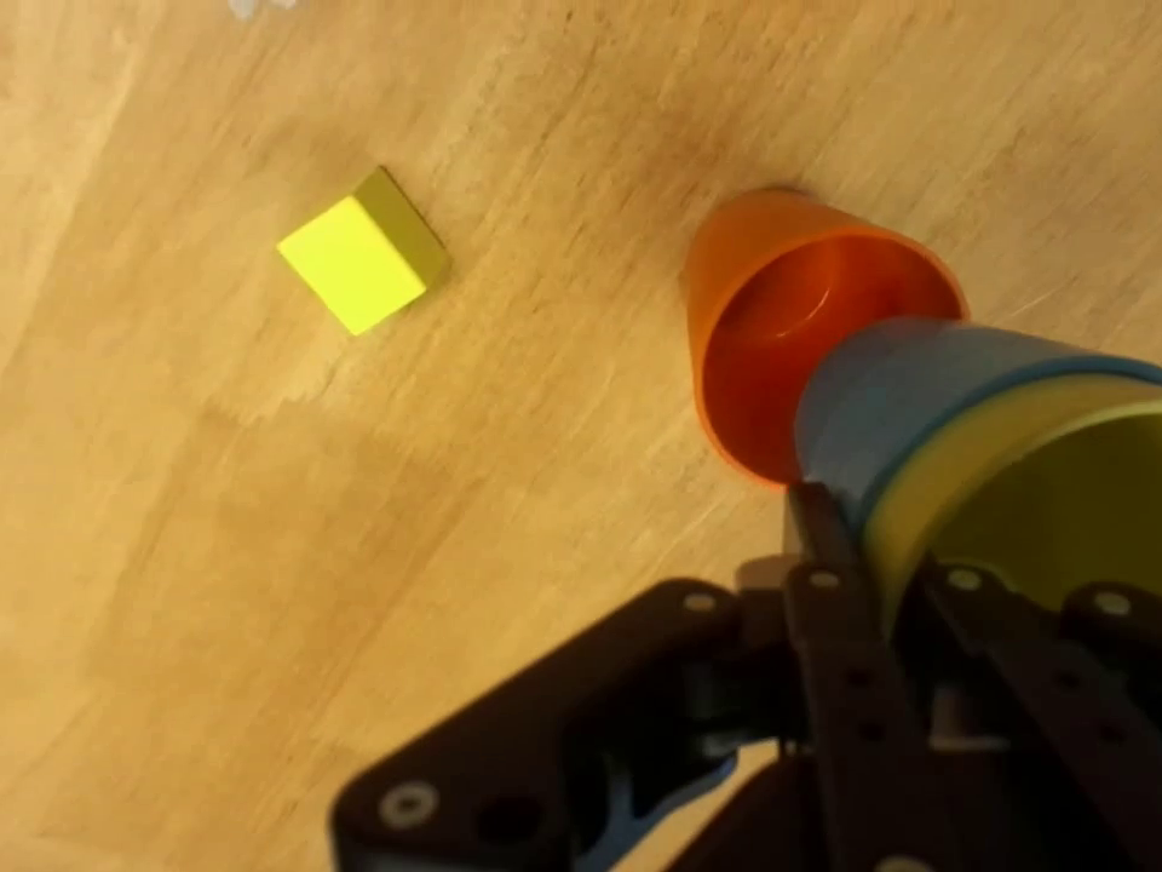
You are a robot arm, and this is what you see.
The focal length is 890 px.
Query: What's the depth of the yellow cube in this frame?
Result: Around 0.260 m.
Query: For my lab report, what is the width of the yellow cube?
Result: Around 0.041 m.
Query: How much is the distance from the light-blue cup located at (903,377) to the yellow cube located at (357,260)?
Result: Around 0.168 m.
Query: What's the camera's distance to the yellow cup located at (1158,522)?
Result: Around 0.179 m.
